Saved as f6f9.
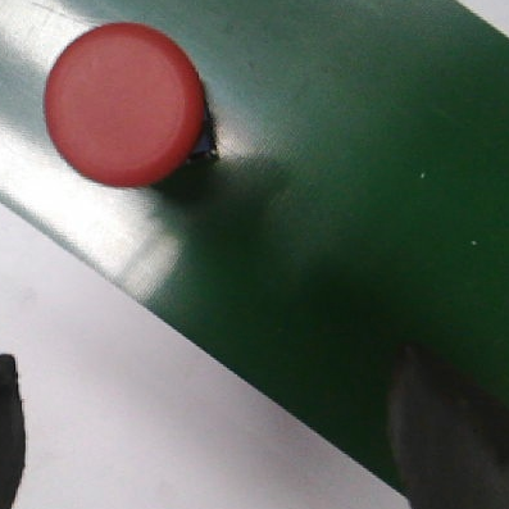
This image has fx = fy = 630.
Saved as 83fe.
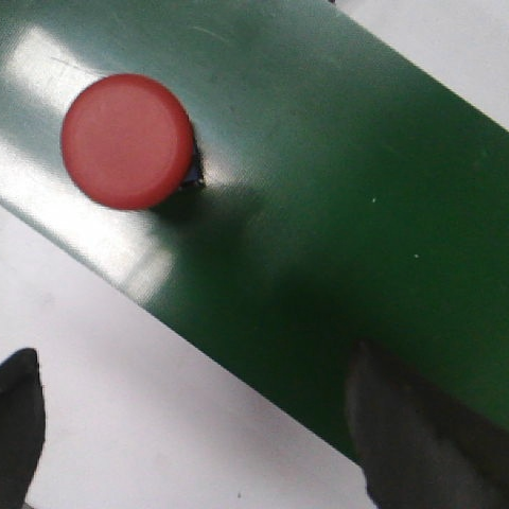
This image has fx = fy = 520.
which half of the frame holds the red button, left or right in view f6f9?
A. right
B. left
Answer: B
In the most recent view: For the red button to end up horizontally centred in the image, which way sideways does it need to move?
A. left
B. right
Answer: B
